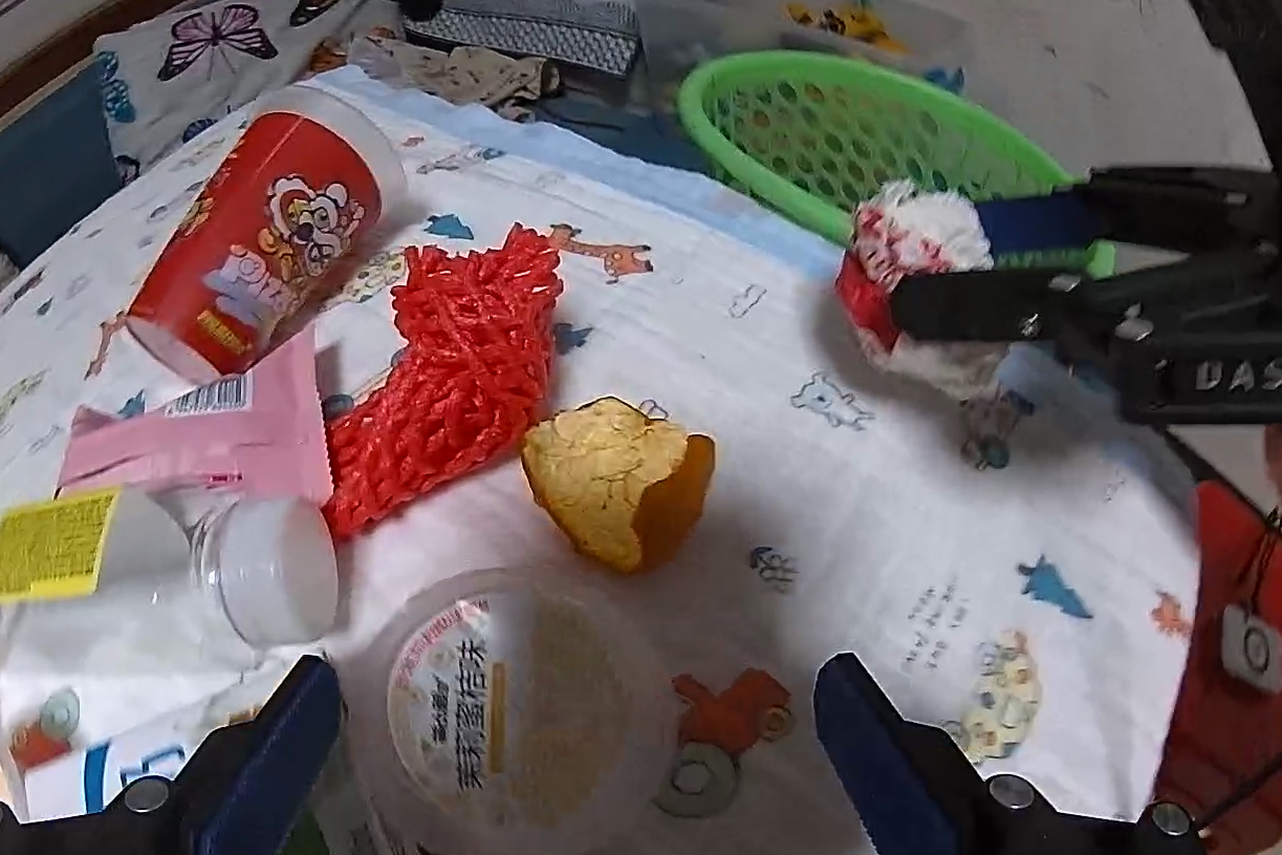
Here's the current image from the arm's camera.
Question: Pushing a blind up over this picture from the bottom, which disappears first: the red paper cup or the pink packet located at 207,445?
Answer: the pink packet

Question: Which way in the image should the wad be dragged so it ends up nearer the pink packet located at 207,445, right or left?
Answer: left

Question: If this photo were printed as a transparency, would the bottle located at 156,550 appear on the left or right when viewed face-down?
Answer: right

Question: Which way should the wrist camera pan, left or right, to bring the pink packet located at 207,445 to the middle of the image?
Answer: left

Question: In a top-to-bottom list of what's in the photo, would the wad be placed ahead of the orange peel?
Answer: yes

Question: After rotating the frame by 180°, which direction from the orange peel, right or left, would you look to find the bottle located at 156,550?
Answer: right

